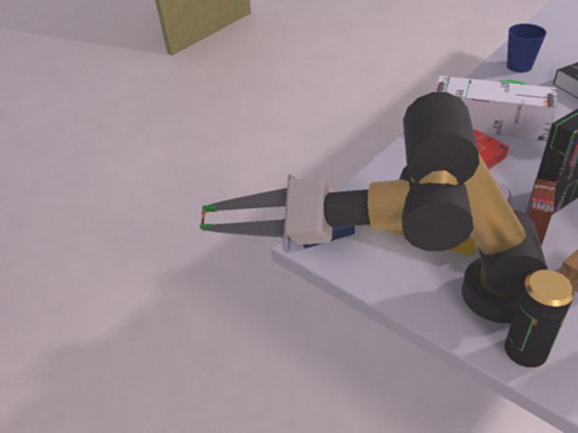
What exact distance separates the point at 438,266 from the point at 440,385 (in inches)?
25.28

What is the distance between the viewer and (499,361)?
2.393ft

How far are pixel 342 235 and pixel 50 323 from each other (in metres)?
1.062

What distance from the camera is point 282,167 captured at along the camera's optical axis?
6.714 feet

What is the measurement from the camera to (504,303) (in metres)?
0.752

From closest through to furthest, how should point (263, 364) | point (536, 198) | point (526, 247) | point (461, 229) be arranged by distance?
1. point (461, 229)
2. point (526, 247)
3. point (536, 198)
4. point (263, 364)

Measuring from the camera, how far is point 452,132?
582mm

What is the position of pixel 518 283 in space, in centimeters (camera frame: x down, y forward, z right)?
(8.5, 72.2, 29.1)

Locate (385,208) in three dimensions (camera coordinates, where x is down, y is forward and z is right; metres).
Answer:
(-0.009, 0.639, 0.108)

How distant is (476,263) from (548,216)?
4.88 inches

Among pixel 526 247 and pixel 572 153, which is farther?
pixel 572 153

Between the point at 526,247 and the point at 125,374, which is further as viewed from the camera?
the point at 125,374

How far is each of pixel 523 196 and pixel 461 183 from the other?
15.28 inches

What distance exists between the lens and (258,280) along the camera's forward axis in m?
1.663

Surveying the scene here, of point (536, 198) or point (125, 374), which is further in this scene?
point (125, 374)

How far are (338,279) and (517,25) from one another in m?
0.757

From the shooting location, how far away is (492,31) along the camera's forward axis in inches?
106.19

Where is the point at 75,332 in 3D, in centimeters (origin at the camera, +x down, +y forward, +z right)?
(32.0, 157.2, -58.9)

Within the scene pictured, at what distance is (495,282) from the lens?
0.726m

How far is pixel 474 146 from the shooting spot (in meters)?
0.587

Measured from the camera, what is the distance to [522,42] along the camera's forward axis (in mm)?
1184

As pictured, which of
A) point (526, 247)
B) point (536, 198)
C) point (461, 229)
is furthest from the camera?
point (536, 198)

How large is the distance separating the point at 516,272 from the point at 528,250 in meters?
0.034
